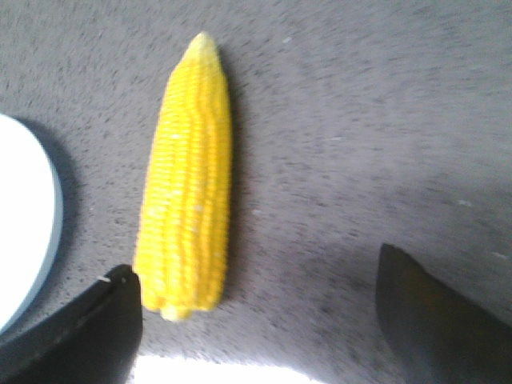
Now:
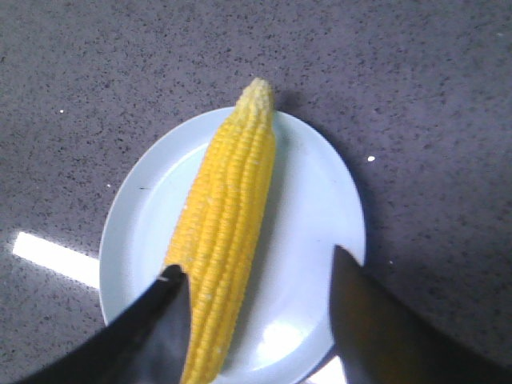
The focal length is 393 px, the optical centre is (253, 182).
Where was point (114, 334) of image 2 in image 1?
on the gripper
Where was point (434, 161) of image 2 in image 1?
[113, 131]
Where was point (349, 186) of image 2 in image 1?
[43, 158]
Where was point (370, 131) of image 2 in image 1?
[70, 118]
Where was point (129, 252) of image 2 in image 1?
out of view
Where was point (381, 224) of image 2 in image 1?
[80, 185]
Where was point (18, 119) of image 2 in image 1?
out of view
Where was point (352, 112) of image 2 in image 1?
[57, 106]
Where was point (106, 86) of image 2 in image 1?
out of view
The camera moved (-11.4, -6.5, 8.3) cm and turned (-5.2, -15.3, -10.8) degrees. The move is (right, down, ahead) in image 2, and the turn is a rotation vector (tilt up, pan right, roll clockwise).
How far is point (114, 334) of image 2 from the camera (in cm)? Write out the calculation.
In image 1: it moves with the camera, so can't triangulate
Depth ≈ 7.8 cm
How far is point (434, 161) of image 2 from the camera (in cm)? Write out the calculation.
In image 1: (113, 131)
Lens distortion: small
Without the rotation = (113, 131) rotated by (5.2, 15.3, 10.8) degrees = (236, 83)
Shift in x = 236 - 434 = -198 px
Pixels from centre = 236 - 253 = -17 px
Depth = (focal length * move right - pixels from centre * move ahead) / shift = (393 * (-11.4) - (-17) * 8.3) / (-198) = (-4480.2 - (-141.1)) / (-198) = -4339.1 / (-198) = 21.9 cm
